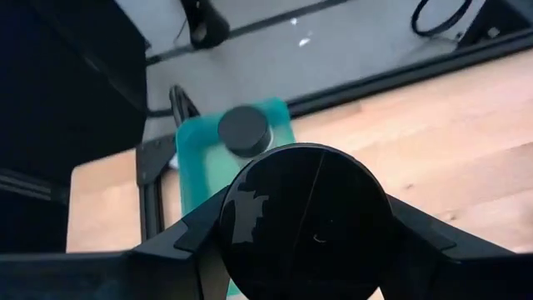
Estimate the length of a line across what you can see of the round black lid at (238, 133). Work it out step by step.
Real span ~ 4.3 cm
Endpoints: (223, 142), (266, 120)
Apparent span = sqrt((266 - 223)**2 + (142 - 120)**2) = 48 px
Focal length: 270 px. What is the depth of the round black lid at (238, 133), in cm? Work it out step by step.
Distance = focal length * real span / apparent span = 270 * 4.3 / 48 = 24.2 cm
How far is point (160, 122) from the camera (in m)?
1.435
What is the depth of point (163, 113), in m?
1.456
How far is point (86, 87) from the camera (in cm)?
107.0
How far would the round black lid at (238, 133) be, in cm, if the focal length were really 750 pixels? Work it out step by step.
Distance = focal length * real span / apparent span = 750 * 4.3 / 48 = 67.2 cm
